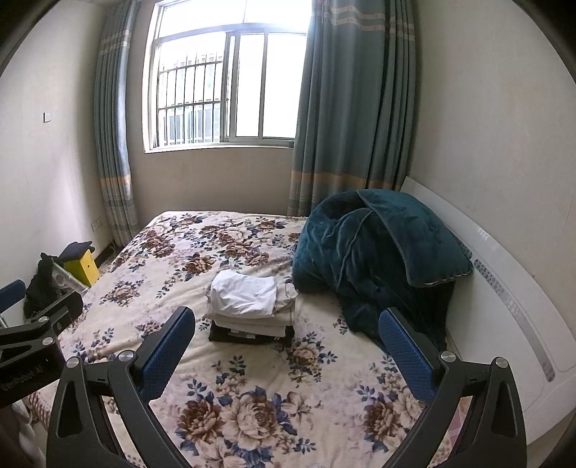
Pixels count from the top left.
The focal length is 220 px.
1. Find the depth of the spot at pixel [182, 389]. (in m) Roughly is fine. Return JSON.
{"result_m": 0.5}
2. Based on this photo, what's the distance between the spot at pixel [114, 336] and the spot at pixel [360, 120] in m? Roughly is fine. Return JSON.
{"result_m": 1.9}
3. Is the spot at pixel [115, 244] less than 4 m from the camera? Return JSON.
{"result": true}
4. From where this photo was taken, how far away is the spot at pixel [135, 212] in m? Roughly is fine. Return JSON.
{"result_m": 1.9}
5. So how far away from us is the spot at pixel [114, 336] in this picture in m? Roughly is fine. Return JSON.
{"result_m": 0.7}
